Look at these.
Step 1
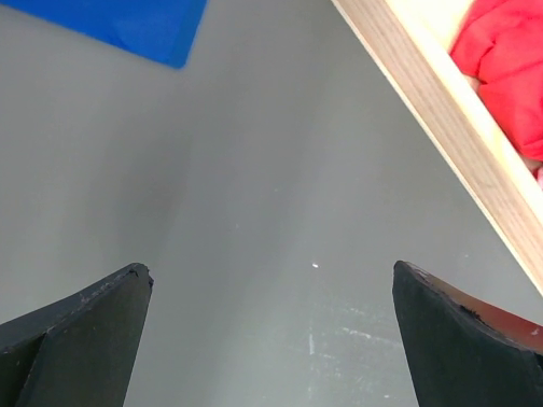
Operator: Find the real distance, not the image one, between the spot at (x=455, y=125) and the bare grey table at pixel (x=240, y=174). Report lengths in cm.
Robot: 16.7 centimetres
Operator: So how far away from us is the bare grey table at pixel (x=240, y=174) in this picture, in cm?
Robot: 32.0 centimetres
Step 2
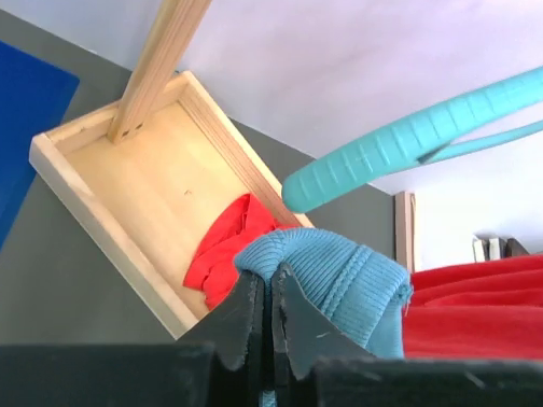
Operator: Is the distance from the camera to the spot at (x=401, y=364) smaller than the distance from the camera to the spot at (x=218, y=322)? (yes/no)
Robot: yes
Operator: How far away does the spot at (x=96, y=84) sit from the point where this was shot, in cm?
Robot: 56.9 centimetres
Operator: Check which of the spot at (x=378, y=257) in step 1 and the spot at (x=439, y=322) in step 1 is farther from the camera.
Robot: the spot at (x=378, y=257) in step 1
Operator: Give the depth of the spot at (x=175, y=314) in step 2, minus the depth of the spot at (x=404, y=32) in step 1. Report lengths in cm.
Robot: 15.3 centimetres
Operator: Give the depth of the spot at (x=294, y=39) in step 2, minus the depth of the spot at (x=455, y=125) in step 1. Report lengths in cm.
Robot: 21.2 centimetres
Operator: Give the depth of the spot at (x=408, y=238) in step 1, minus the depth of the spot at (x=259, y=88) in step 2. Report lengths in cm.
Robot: -26.9 centimetres
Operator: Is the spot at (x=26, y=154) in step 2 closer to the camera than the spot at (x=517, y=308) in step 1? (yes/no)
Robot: no
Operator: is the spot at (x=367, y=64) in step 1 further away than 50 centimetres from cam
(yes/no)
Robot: no
